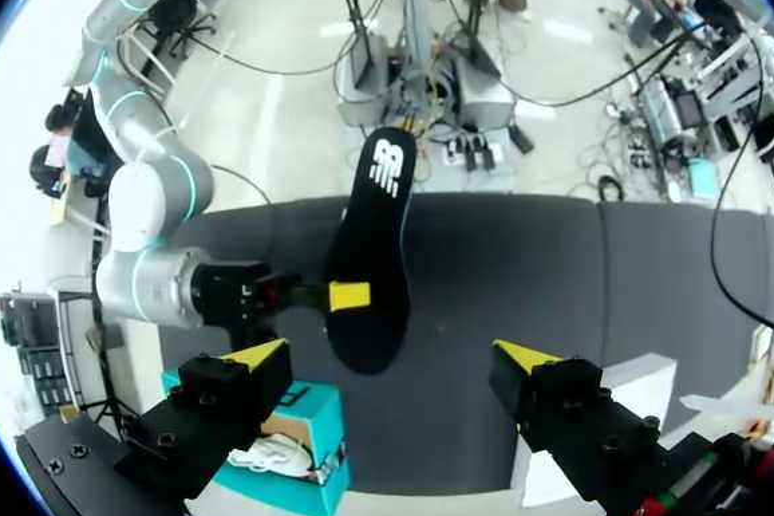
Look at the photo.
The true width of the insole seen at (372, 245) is 2.8 inches.
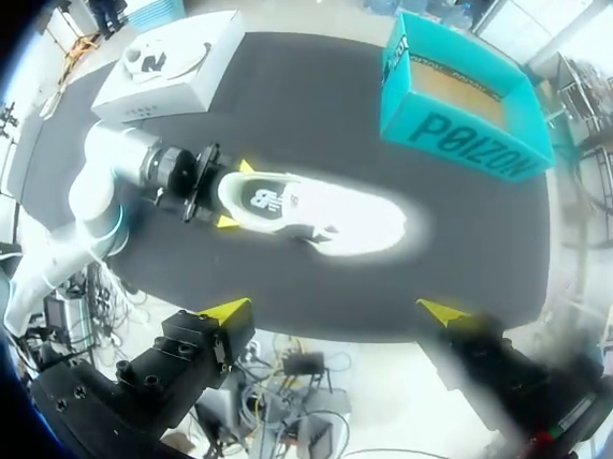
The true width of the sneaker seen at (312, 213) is 3.5 inches.
